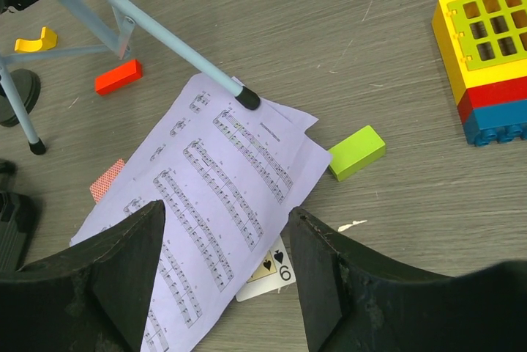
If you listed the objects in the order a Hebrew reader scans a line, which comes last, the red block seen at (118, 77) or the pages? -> the red block
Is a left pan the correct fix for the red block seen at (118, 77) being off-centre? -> yes
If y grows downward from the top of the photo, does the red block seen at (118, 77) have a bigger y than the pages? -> no
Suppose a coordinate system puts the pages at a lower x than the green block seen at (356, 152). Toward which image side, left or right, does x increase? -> right
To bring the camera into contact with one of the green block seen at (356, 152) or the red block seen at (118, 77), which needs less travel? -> the green block
